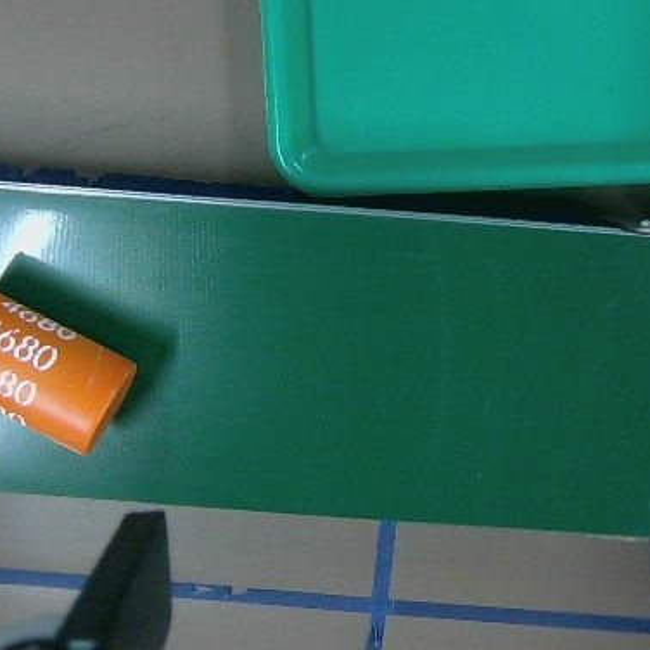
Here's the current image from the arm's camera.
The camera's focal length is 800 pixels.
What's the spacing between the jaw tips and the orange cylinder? approx 25.9 cm
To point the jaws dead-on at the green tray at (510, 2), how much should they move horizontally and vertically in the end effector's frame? The sideways and vertical offset from the gripper's axis to the green tray at (510, 2) is 7.3 cm to the right and 15.0 cm up.
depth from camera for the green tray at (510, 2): The camera is 42.2 cm from the green tray at (510, 2).
